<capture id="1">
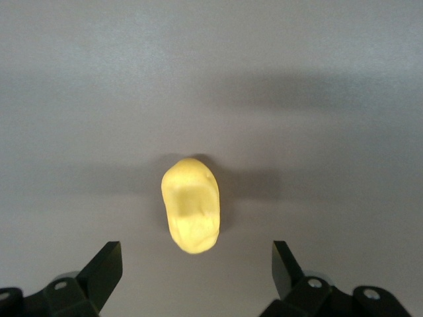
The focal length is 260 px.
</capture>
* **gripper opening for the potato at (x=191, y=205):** 2.0 inches
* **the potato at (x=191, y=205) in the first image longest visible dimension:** 3.5 inches
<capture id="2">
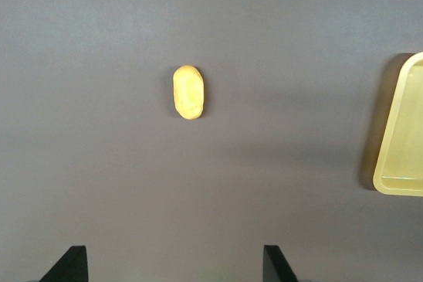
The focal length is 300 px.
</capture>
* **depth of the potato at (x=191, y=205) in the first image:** 8.8 inches
